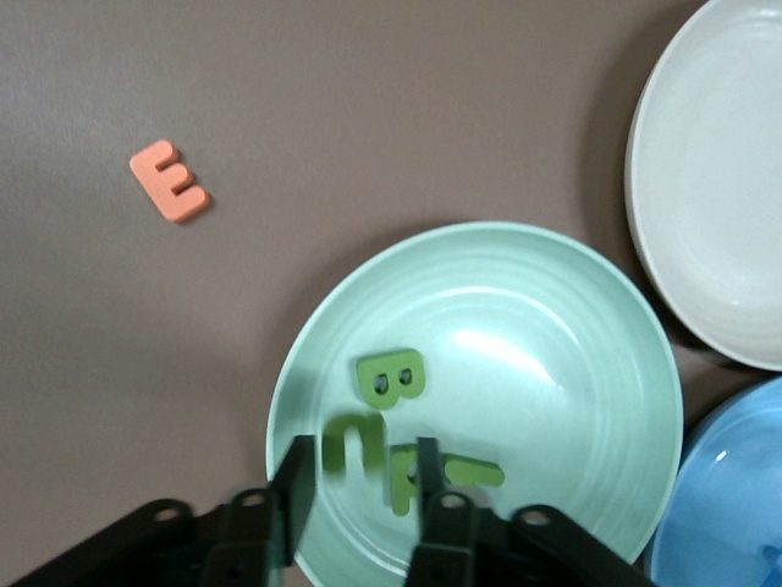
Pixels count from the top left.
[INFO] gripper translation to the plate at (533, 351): Right 80 mm, up 29 mm and forward 77 mm.
